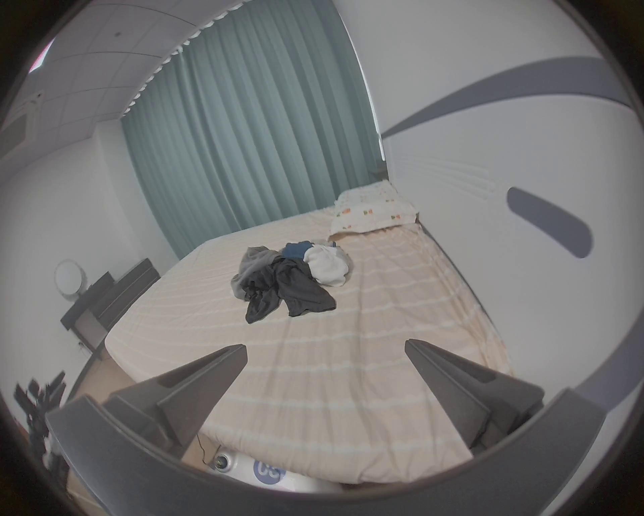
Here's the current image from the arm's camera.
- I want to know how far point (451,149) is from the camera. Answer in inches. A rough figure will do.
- Its depth is about 12 inches.
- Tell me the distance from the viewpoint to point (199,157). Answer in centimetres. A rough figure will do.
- Maybe 157 centimetres.
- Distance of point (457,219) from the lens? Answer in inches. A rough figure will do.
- Point (457,219) sits about 14 inches away.
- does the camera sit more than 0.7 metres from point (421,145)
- No
